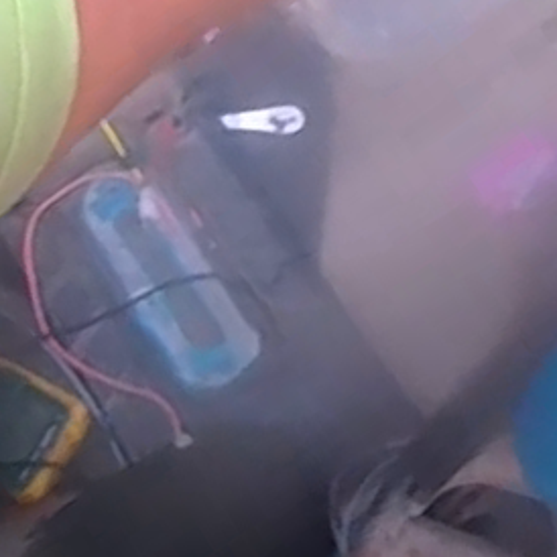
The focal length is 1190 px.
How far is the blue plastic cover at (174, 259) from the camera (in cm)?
103.4
